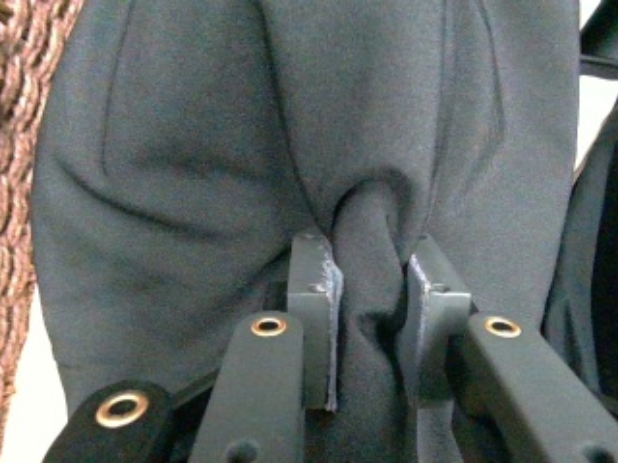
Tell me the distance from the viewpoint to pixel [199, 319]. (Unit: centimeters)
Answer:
approx. 12.5 centimeters
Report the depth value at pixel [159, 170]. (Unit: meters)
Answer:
approx. 0.108 meters
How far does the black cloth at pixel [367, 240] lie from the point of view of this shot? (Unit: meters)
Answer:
approx. 0.089 meters
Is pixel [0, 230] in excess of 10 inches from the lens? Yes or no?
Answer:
no
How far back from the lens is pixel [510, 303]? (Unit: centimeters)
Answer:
approx. 11.3 centimeters
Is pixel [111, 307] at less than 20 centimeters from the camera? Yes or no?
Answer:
yes
